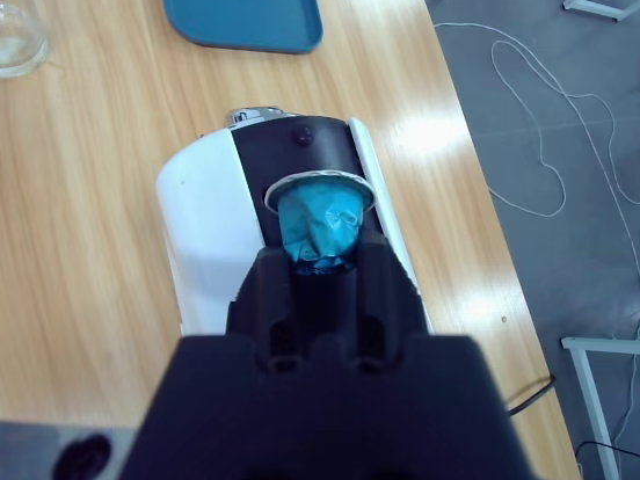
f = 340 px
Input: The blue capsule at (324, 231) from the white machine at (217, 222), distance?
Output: 4.4 cm
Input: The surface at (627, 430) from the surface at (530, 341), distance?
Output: 198.1 cm
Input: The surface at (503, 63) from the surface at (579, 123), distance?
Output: 62.3 cm
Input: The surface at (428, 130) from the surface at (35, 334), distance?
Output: 46.5 cm
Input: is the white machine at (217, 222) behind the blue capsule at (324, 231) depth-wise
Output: yep
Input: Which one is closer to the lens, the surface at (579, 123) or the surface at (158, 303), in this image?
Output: the surface at (158, 303)
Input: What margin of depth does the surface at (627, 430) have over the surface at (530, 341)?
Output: 121.8 cm
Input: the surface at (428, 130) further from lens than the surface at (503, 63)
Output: nope
